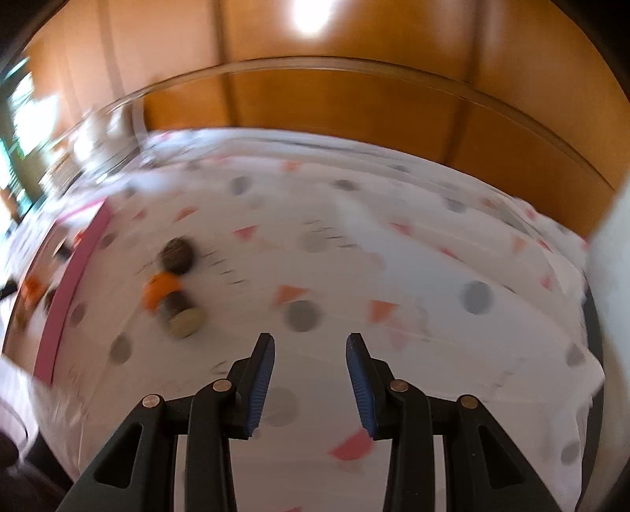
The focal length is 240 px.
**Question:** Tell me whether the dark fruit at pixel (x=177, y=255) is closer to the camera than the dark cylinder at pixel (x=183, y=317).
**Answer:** no

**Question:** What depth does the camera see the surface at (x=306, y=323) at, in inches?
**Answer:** The depth is 8.0in.

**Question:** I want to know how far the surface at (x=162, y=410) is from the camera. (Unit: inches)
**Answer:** Approximately 2.4in.

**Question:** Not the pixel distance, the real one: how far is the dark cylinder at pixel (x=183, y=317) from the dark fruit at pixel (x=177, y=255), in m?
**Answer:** I get 0.079m.

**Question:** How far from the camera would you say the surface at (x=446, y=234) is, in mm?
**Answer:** I'd say 247mm.

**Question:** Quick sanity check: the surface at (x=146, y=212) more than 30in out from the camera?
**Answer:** no

